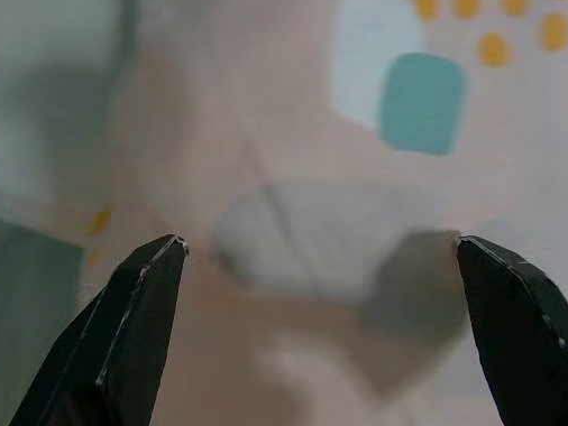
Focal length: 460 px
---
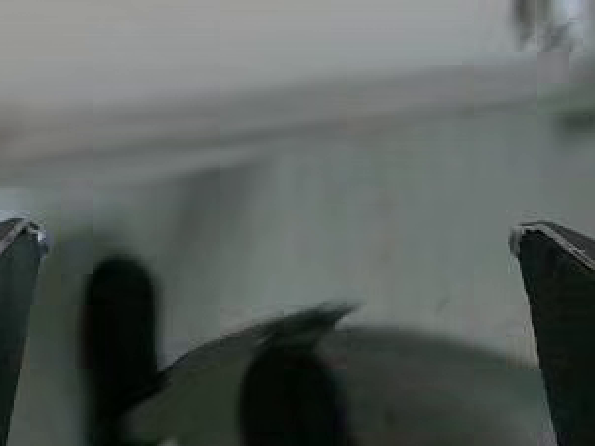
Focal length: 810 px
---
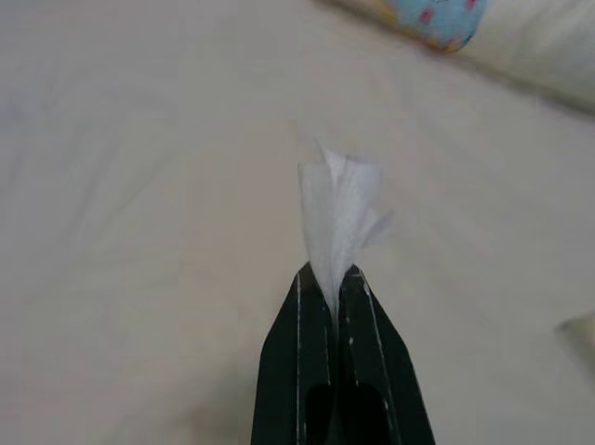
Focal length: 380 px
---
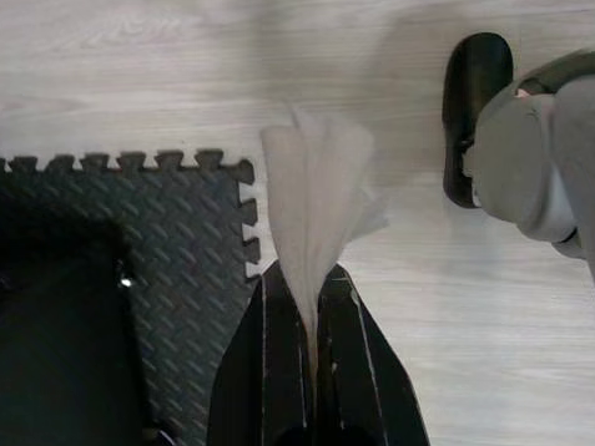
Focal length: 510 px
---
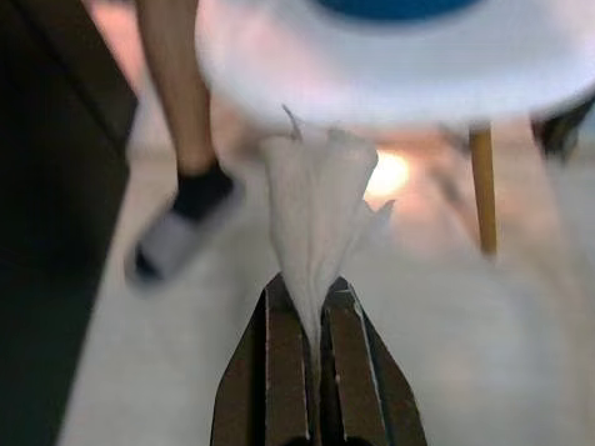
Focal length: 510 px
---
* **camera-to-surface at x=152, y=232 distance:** 910 mm
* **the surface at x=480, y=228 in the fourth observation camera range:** 591 mm
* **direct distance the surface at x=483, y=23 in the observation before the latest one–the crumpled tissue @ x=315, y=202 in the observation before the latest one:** 513 mm
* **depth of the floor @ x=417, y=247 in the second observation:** 928 mm
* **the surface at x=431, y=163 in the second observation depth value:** 920 mm
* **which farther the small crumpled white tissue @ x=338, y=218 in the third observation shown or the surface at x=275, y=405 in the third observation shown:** the small crumpled white tissue @ x=338, y=218 in the third observation shown
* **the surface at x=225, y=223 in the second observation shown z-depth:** 816 mm
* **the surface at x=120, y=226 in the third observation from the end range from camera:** 345 mm
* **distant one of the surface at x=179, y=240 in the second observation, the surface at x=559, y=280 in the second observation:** the surface at x=179, y=240 in the second observation
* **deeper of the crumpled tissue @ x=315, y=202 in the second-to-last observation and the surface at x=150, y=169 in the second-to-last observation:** the surface at x=150, y=169 in the second-to-last observation
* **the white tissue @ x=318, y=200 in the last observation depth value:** 100 mm
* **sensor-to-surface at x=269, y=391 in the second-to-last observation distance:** 69 mm
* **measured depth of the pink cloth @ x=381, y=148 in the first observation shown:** 112 mm
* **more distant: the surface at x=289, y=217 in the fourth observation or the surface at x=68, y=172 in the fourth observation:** the surface at x=68, y=172 in the fourth observation
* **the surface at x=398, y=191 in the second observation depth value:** 905 mm
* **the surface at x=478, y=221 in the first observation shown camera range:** 114 mm
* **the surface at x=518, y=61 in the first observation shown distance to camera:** 109 mm
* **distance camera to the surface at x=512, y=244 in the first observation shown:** 114 mm
